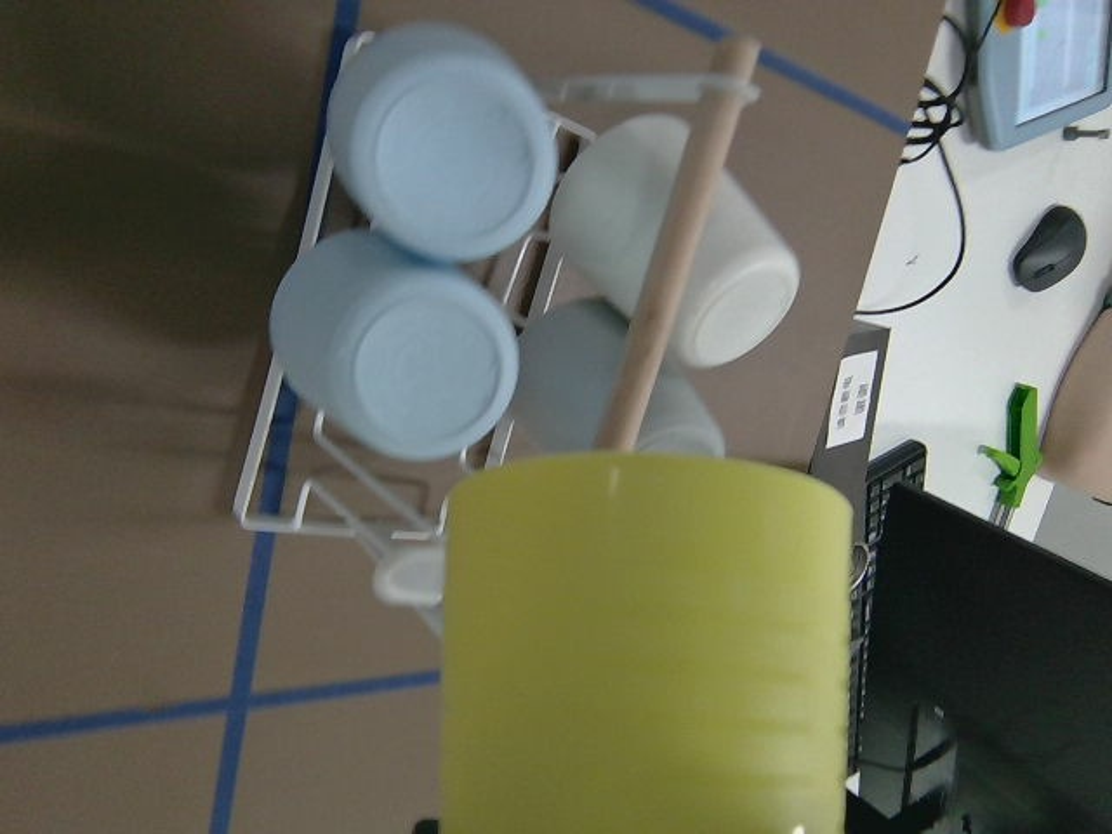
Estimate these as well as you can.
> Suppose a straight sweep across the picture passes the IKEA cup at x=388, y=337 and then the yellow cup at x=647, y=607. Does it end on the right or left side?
right
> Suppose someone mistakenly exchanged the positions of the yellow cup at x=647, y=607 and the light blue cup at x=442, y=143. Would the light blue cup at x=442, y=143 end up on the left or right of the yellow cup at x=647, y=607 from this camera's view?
right
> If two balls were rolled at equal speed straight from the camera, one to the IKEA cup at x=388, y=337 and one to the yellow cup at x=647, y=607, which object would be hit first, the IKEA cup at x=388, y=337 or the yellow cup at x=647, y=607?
the yellow cup
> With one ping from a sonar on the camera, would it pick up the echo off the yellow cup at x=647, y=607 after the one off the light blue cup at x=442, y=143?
no
